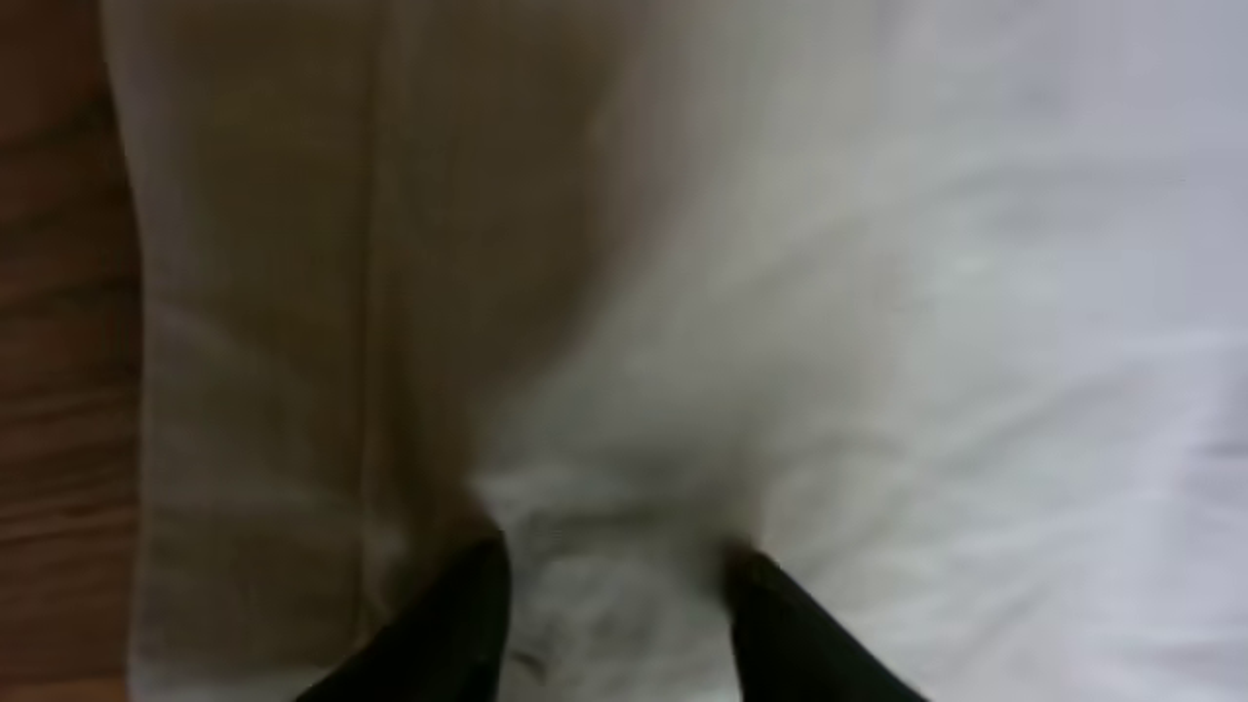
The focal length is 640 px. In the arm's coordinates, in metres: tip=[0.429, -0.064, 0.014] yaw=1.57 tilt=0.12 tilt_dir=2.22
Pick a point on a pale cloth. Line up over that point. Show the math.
Pale cloth: pixel (878, 293)
Where the gripper would land: (614, 528)
Gap right in the image ≈ 0.042 m
Gap up in the image ≈ 0.039 m
Image right, in the arm's axes = (cos(yaw), sin(yaw)) = (cos(1.57), sin(1.57)) = (0.001, 1.000)
Image up, in the arm's axes = (-sin(yaw), cos(yaw)) = (-1.000, 0.001)
Move = gap right × image right + gap up × image up = 0.042 × (0.001, 1.000) + 0.039 × (-1.000, 0.001) = (-0.039, 0.042) m
New position = tip + move = (0.429, -0.064) + (-0.039, 0.042) = (0.390, -0.022) m
Length of the move = √((-0.039)² + 0.042²) = 0.057 m
Lined up to begin with (within 0.02 m)? 0.057 ≥ 0.02, so no
